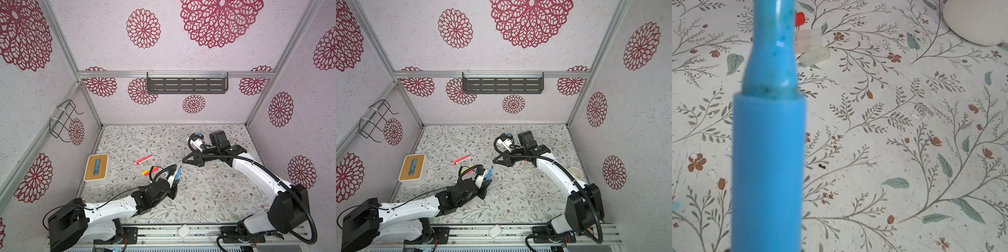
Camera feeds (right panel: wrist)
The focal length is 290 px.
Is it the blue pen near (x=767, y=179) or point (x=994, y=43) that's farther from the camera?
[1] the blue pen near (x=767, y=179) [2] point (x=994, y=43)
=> [2] point (x=994, y=43)
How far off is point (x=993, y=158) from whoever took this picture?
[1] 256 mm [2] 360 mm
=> [2] 360 mm
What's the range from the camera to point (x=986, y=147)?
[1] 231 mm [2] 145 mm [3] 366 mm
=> [3] 366 mm
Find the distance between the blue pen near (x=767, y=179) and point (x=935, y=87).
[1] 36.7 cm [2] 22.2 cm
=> [1] 36.7 cm
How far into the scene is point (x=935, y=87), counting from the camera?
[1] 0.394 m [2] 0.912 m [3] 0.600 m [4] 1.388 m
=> [1] 0.394 m
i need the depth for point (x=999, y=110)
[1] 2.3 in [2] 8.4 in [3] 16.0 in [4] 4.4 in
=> [3] 16.0 in
